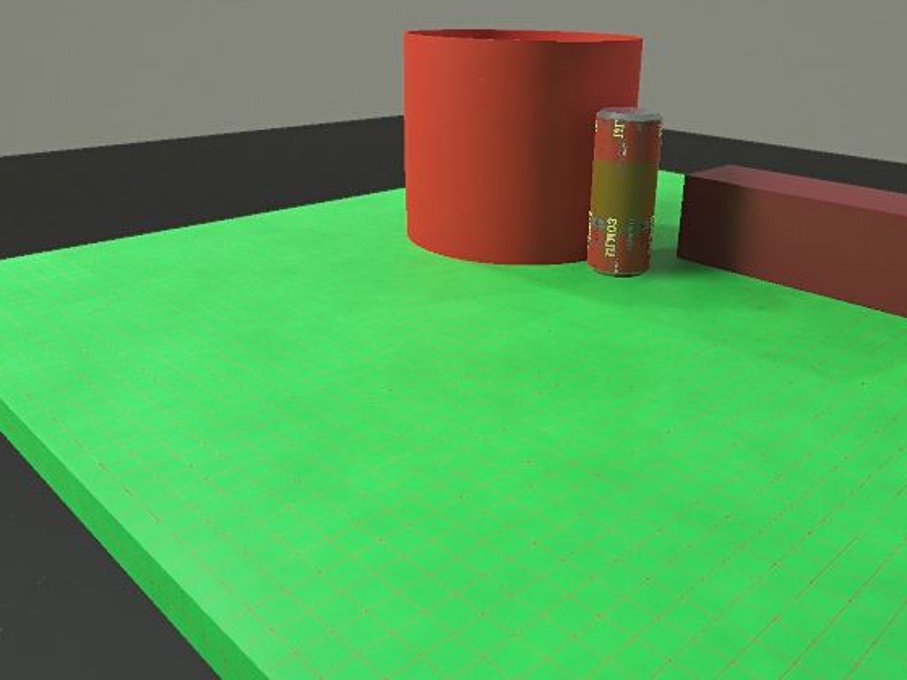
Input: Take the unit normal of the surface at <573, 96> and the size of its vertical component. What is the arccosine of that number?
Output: 90 deg.
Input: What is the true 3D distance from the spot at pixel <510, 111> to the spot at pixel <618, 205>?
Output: 12cm.
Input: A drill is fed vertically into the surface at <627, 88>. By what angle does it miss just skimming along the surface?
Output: 0 deg.
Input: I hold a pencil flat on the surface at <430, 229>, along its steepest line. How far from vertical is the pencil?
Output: 1 deg.
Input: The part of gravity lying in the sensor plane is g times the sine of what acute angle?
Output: 67 deg.
